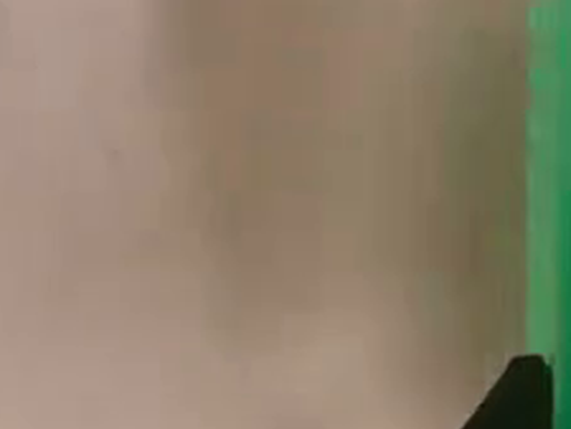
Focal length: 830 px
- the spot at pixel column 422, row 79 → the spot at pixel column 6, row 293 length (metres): 0.073
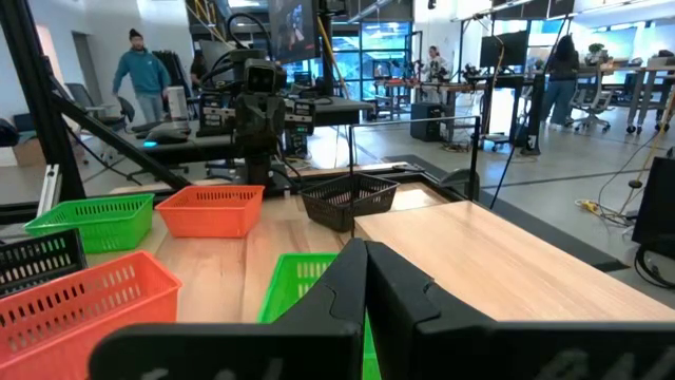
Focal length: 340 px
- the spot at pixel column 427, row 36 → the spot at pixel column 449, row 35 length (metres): 0.285
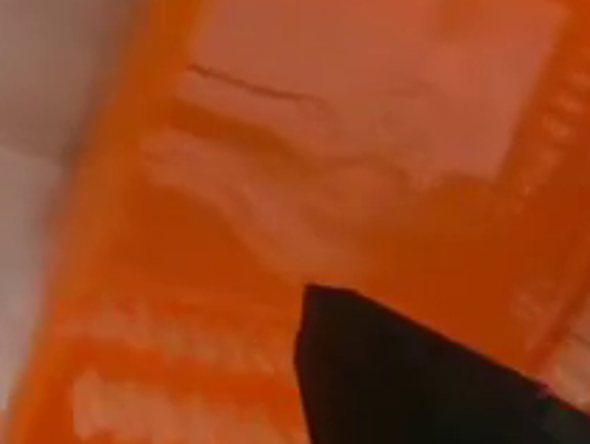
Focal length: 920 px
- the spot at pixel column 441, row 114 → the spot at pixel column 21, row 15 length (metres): 0.094
